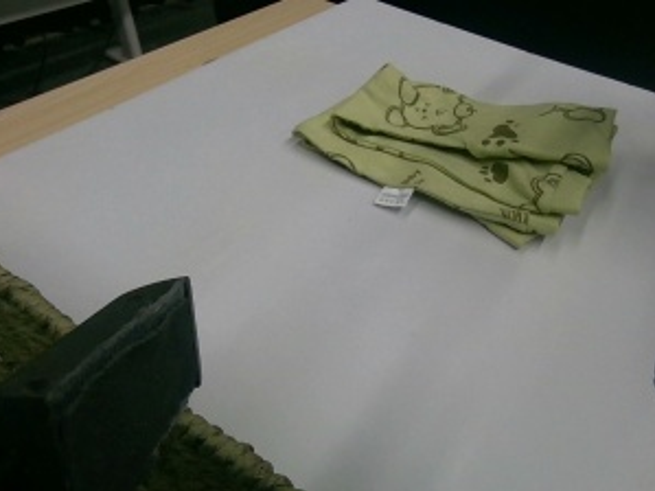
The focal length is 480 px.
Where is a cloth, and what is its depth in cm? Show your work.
Position in the image: (507, 161)
Endpoints: (300, 124), (592, 183)
Span in pixels = √((592 − 300)² + (183 − 124)²) = 298 px
Actual span ≈ 23.7 cm
Distance = focal length × actual span / span in pixels = 480 × 23.7 / 298 = 38.2 cm
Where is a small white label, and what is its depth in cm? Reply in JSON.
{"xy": [393, 198], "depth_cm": 36.2}
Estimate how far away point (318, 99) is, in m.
0.456
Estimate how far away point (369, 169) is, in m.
0.378
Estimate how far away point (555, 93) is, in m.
0.518
